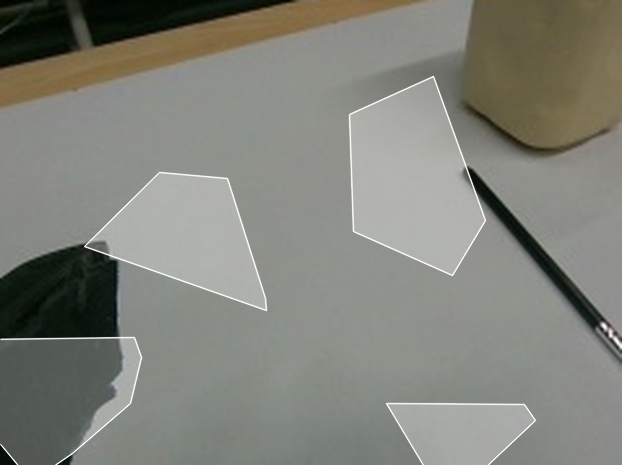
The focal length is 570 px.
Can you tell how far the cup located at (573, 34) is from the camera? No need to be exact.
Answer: It's 27 cm away.
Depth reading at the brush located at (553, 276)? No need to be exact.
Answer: That's 25 cm.
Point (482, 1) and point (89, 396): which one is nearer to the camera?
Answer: Looks like point (89, 396).
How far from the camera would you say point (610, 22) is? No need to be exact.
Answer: Approximately 26 cm.
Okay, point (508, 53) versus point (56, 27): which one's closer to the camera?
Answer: Pretty sure it's point (508, 53).
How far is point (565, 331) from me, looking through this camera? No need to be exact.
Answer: 23 cm, roughly.
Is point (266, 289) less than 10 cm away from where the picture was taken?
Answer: no
